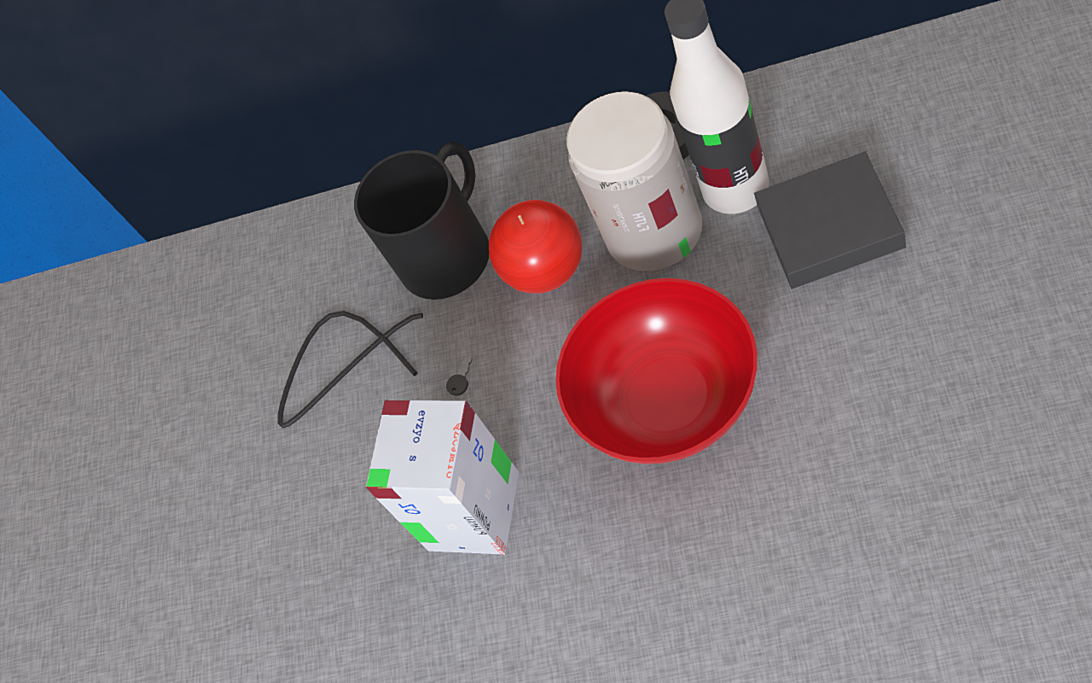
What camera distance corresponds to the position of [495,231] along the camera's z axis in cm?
119.5

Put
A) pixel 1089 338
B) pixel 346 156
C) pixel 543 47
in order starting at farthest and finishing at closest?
pixel 346 156 → pixel 543 47 → pixel 1089 338

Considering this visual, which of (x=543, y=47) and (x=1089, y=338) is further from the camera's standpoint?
(x=543, y=47)

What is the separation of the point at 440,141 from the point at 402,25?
209mm

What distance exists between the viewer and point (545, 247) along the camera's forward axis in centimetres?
117.3

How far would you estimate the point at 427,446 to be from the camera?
103.0 centimetres

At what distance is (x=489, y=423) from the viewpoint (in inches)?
46.60

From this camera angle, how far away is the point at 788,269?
1.145 metres

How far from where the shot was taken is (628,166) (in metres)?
1.085

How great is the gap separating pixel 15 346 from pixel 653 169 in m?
0.684

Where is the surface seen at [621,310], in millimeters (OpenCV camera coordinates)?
(63, -26, 1157)

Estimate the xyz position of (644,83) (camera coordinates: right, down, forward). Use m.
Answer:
(0.121, -0.316, 1.706)

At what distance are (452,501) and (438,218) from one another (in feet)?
0.874

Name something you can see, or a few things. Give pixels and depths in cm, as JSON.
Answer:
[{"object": "key", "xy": [459, 379], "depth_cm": 120.9}]

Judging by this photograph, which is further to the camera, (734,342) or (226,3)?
(226,3)

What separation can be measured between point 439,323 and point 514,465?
0.567 feet

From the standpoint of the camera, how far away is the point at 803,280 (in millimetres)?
1156

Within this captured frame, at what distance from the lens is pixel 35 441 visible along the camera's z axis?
4.305 ft
